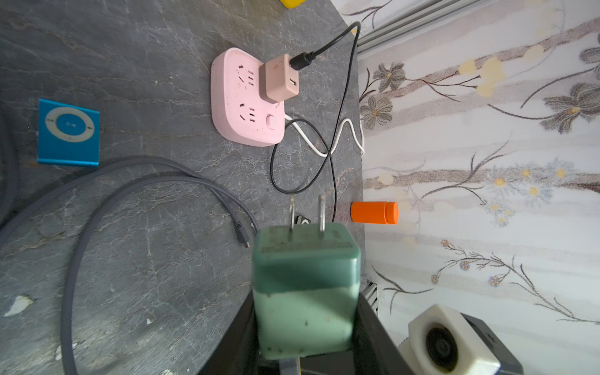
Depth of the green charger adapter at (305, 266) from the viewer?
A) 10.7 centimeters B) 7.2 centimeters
B
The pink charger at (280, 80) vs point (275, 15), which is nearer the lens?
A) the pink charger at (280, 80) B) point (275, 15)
A
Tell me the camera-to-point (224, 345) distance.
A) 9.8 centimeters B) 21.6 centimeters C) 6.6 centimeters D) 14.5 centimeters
C
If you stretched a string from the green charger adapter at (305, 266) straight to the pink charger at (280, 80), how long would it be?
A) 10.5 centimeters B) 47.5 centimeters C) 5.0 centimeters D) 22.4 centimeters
D
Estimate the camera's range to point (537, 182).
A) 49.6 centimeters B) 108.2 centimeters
A
